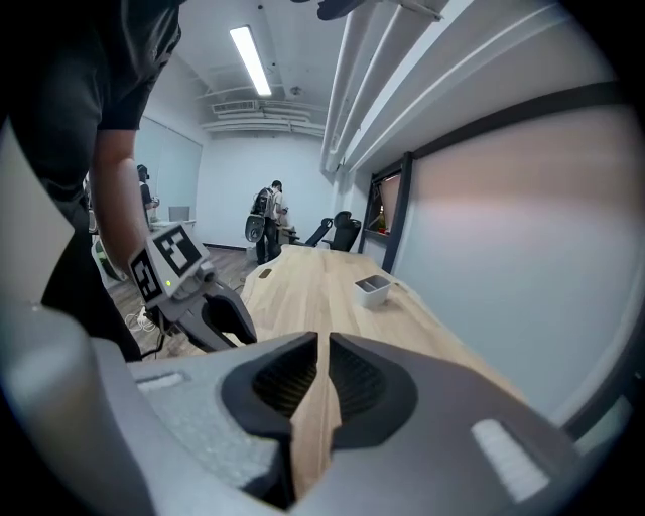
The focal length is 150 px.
[request] Give the depth of the surface at x=339, y=165 relative to the camera. (Unit: feet)
[reply] About 8.5 feet
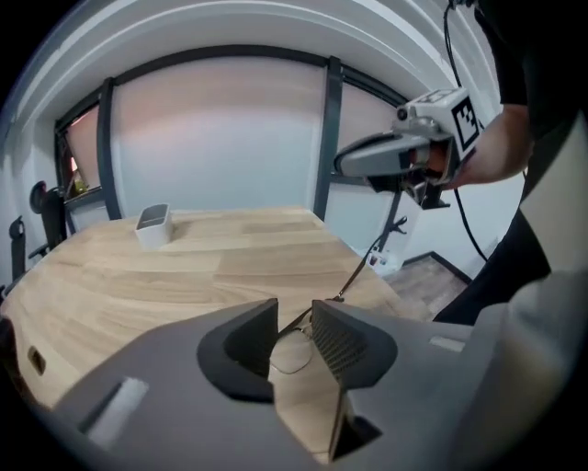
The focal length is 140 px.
[request] Give the depth of the surface at x=231, y=235 relative to the camera. (Unit: feet)
[reply] About 1.3 feet
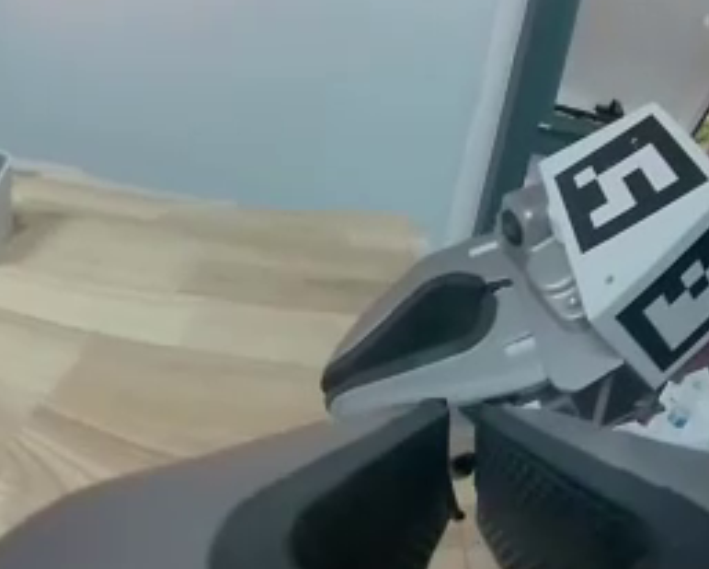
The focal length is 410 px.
[request] Give the depth of the surface at x=73, y=310 relative to the camera. (Unit: feet)
[reply] About 1.2 feet
